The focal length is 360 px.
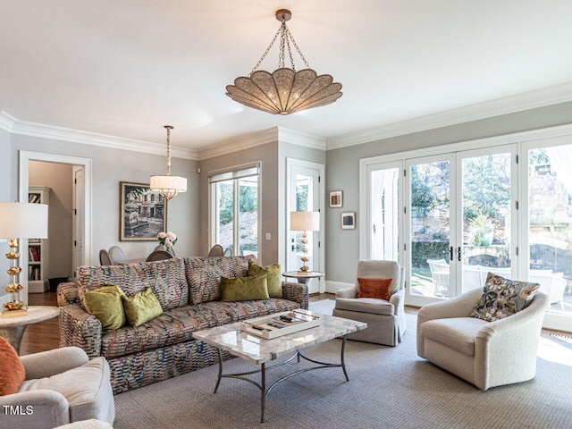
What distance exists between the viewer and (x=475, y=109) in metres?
4.64

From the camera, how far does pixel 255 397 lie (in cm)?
255

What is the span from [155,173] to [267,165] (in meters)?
2.39

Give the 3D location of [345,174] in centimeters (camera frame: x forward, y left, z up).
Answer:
(618, -104, 69)

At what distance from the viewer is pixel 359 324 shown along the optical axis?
2779mm

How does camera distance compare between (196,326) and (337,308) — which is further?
(337,308)

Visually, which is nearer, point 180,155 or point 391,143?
point 391,143

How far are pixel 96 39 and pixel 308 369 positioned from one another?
3197 mm

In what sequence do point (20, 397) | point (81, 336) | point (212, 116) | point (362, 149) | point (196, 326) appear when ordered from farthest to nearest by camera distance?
point (362, 149) > point (212, 116) > point (196, 326) > point (81, 336) > point (20, 397)

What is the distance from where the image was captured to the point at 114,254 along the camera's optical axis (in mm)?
5113

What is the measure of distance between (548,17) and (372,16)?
1.31 m

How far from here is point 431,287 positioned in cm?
515

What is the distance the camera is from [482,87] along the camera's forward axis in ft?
13.1

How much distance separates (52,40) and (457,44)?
342 centimetres

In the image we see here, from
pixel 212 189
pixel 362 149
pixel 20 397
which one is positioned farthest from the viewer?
pixel 212 189

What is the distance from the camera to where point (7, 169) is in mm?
5137

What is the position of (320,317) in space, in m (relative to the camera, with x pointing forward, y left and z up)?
(2.96, -0.29, -0.86)

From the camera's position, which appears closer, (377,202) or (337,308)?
(337,308)

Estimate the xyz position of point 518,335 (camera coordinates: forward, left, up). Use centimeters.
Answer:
(270, -177, -92)

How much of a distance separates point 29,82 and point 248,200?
11.6 feet

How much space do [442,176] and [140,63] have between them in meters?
4.09

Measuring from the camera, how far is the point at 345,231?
6.18m

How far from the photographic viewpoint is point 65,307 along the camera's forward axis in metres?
2.93
